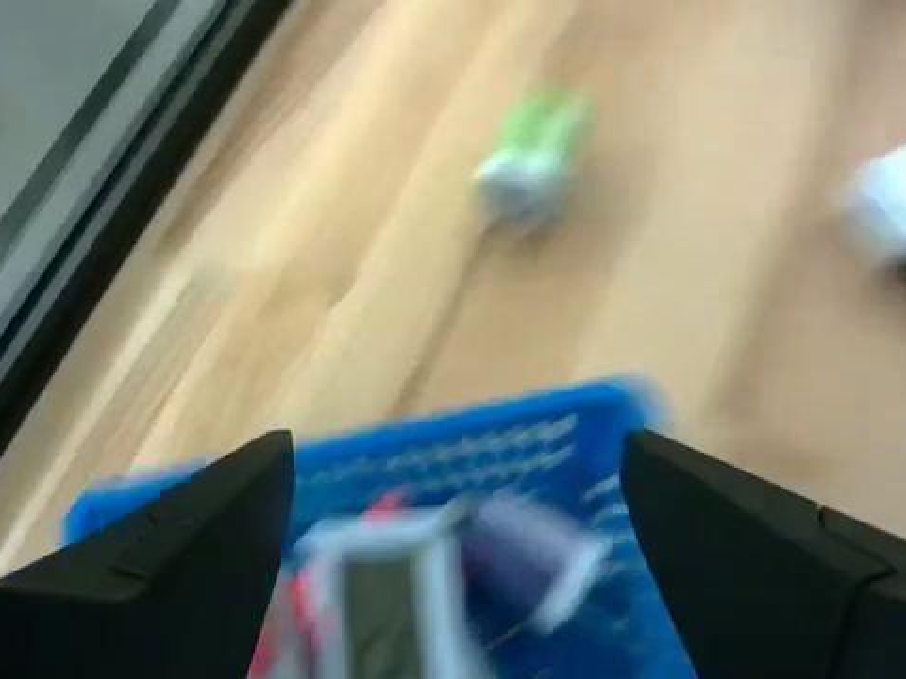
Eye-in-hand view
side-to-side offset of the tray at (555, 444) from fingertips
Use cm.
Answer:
right by 3.0 cm
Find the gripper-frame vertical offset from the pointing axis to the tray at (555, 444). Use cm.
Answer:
down by 2.6 cm
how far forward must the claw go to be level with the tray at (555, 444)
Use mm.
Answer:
approx. 50 mm
